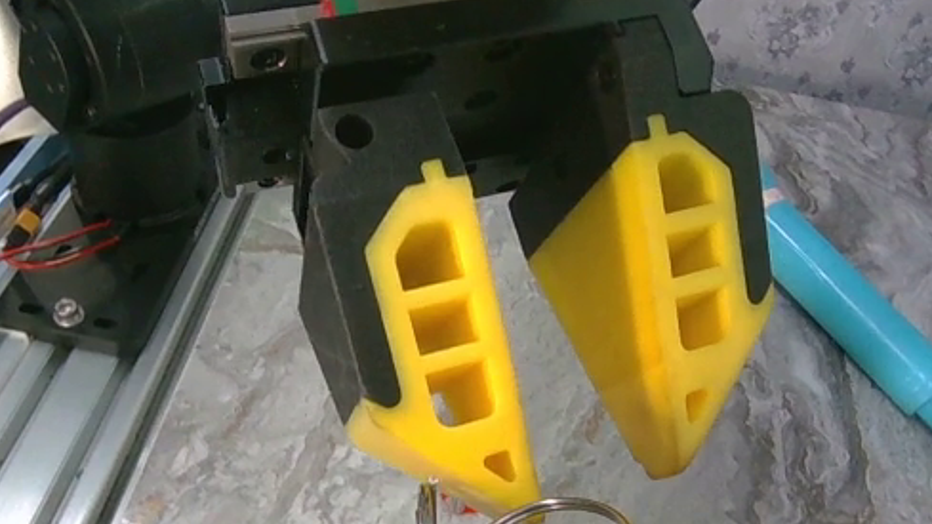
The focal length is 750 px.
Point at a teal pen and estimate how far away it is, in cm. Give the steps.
Location: (814, 275)
Edge pixels: (843, 348), (890, 304)
Size in pixels = √((890 − 843)² + (348 − 304)²) = 64 px
Physical size ≈ 3.2 cm
Depth = focal length × physical size / size in pixels = 750 × 3.2 / 64 = 37.5 cm
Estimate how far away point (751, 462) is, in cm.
34.9
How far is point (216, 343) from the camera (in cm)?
35.2
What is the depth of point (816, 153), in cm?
53.8
